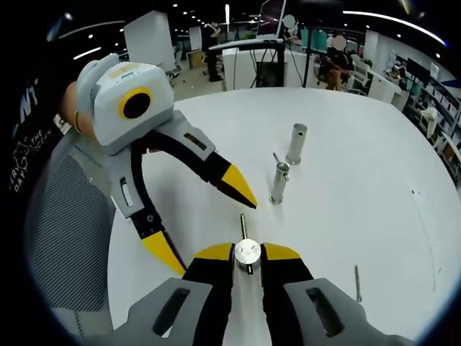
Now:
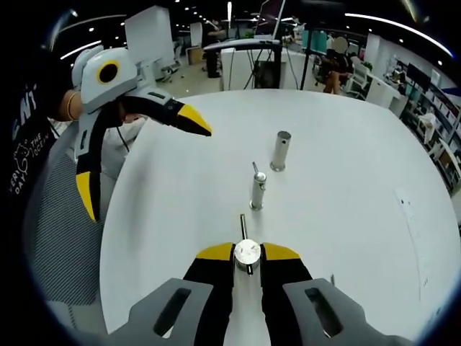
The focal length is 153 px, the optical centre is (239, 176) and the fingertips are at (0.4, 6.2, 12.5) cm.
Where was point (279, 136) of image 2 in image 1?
[295, 128]
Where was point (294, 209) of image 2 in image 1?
[314, 202]
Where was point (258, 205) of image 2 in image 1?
[279, 199]
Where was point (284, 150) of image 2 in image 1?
[300, 142]
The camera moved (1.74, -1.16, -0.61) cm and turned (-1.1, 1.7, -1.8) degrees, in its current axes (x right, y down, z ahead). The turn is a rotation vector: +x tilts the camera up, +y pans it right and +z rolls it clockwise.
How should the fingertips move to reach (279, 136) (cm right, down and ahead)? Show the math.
Same point in image 1: (295, 128)
Lens distortion: too large to triangulate
Depth by eye ~ 19.5 cm
Right of the camera ~ 5.2 cm
Down from the camera ~ -5.3 cm
Offset = (right, down, depth) - fingertips = (5.2, -5.3, 19.5) - (0.4, 6.2, 12.5) = (4.8, -11.5, 7.0) cm
Is that point where the fingertips would close? no
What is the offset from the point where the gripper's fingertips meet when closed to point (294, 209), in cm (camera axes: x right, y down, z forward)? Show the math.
Same point in image 1: (314, 202)
Lens distortion: too large to triangulate
Depth by eye ~ 19.8 cm
Right of the camera ~ 7.6 cm
Down from the camera ~ 4.6 cm
Offset = (right, down, depth) - fingertips = (7.6, 4.6, 19.8) - (0.4, 6.2, 12.5) = (7.2, -1.6, 7.3) cm
Is that point where the fingertips would close? no
